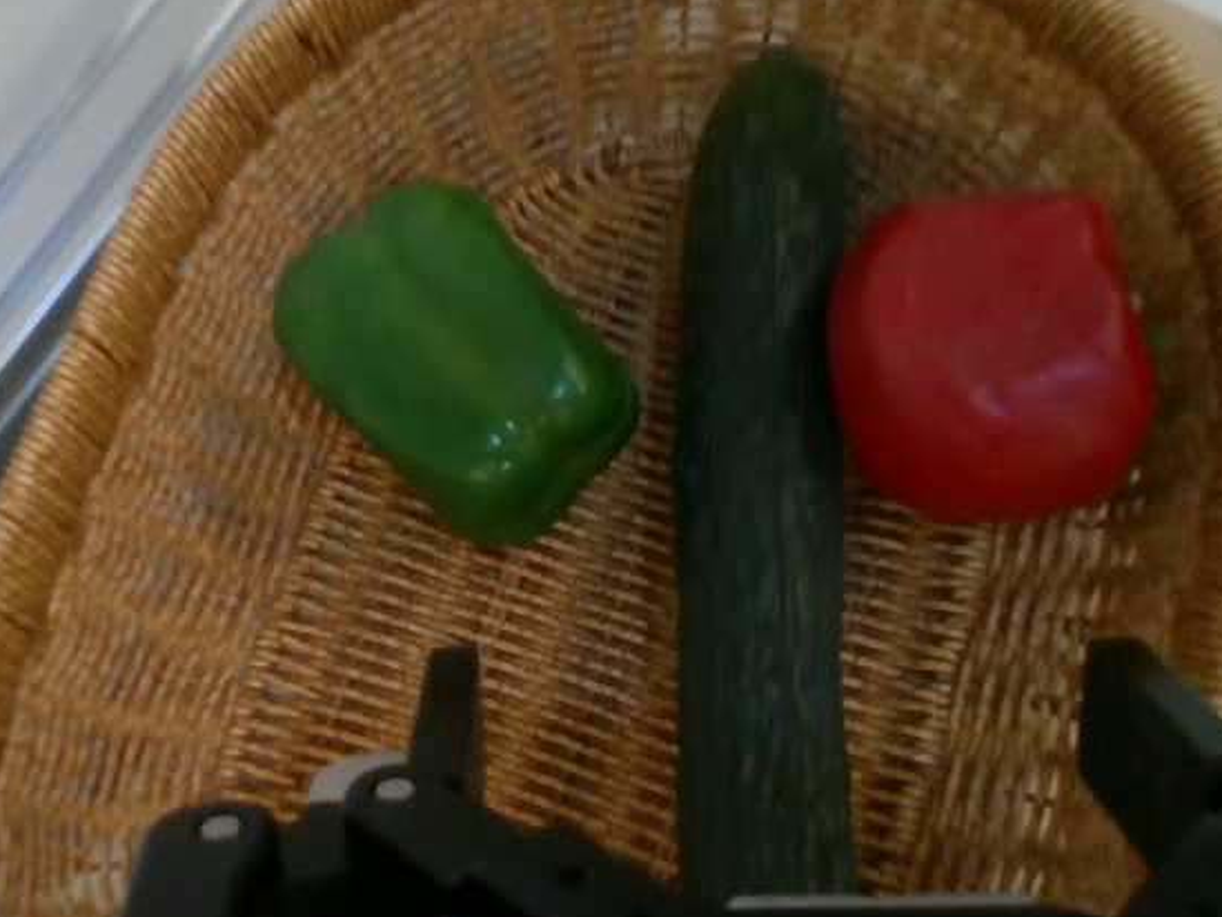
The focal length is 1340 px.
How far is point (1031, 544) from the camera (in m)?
0.324
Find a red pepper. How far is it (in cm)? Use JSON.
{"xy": [989, 352], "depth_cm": 28.0}
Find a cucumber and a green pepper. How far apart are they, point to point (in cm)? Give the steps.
Cucumber: at (762, 475), depth ≈ 30.1 cm
Green pepper: at (455, 361), depth ≈ 30.7 cm
Difference in the image plane ≈ 7.4 cm
Depth difference = 30.7 − 30.1 = 0.6 cm
Total distance = √(difference in the image plane² + depth difference²) = √(7.4² + 0.6²) = 7.4 cm
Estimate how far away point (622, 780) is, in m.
0.332
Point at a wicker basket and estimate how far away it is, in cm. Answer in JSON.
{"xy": [145, 541], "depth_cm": 34.3}
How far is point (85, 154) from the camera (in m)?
0.438
